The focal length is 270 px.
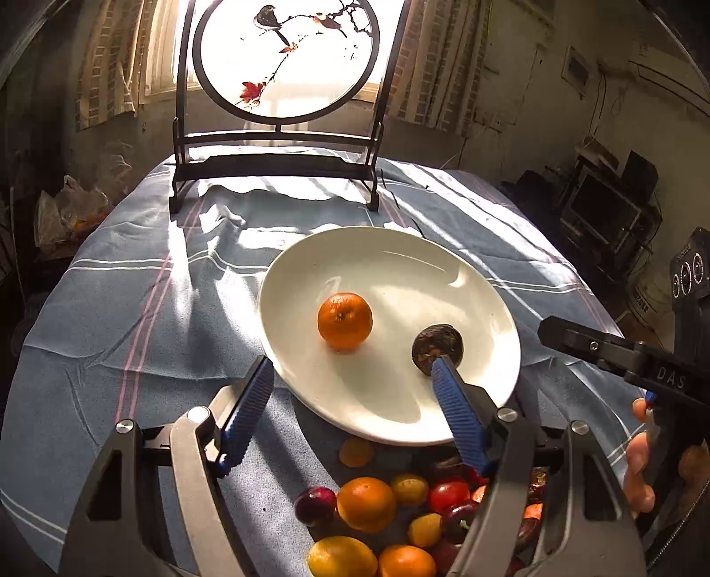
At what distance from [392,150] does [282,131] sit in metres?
0.788

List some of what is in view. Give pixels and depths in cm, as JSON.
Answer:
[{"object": "dark wrinkled fruit", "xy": [436, 344], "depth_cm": 21.3}, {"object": "black stand", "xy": [283, 112], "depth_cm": 37.0}, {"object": "white oval plate", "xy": [400, 399], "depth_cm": 20.9}]

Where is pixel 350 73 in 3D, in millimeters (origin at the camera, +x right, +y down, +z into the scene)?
(-4, -371, 355)

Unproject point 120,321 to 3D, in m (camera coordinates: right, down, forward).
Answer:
(-0.234, 0.030, 0.200)

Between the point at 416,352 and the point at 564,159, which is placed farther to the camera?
the point at 564,159

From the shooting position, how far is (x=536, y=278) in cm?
40.9

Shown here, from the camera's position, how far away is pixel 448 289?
32.0 centimetres

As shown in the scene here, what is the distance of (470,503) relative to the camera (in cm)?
12.8

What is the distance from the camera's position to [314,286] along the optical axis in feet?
0.909

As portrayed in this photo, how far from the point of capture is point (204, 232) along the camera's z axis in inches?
12.48

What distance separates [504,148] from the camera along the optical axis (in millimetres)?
1140

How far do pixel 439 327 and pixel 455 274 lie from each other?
0.434ft

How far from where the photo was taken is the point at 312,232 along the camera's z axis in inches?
14.79

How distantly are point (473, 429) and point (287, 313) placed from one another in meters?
0.195

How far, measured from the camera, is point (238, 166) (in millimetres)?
408

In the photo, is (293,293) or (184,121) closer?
(293,293)

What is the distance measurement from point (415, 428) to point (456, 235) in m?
0.367

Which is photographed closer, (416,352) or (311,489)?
(311,489)
